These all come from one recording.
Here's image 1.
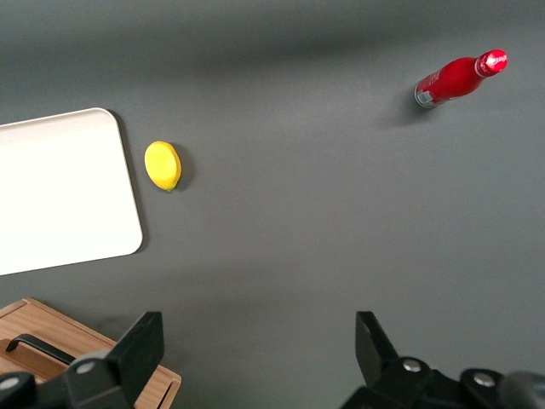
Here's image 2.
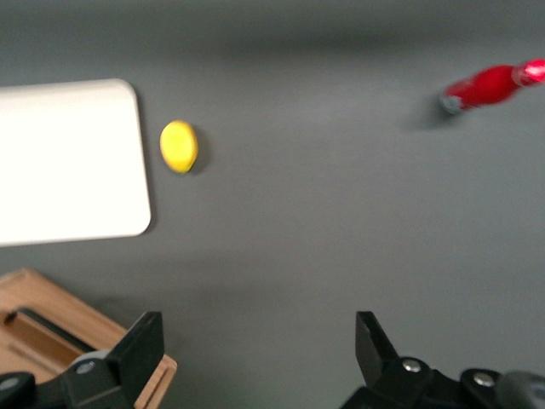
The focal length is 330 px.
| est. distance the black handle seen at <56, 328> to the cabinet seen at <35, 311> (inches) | 1.7 |
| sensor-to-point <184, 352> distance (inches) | 25.3 |
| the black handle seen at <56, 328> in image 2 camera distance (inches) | 20.4 |
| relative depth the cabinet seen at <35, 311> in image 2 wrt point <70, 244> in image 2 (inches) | -3.5 |
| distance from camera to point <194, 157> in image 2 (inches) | 22.1 |
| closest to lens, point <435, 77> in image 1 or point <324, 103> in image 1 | point <435, 77> in image 1 |
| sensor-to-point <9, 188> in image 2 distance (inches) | 23.3 |
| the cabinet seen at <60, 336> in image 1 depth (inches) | 23.0 |
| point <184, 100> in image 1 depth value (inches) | 22.9 |
